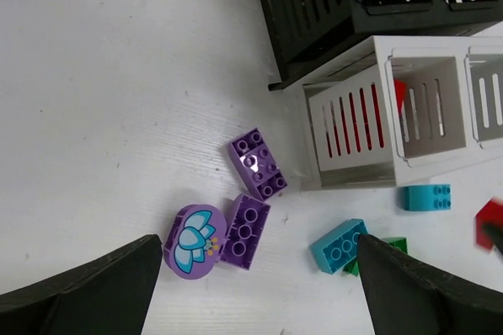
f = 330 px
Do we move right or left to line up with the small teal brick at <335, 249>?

I'm going with right.

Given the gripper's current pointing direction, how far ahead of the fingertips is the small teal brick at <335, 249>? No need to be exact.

10 centimeters forward.

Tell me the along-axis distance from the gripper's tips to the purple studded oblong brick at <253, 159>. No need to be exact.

14 centimeters forward.

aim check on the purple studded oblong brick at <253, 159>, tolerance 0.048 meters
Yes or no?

No

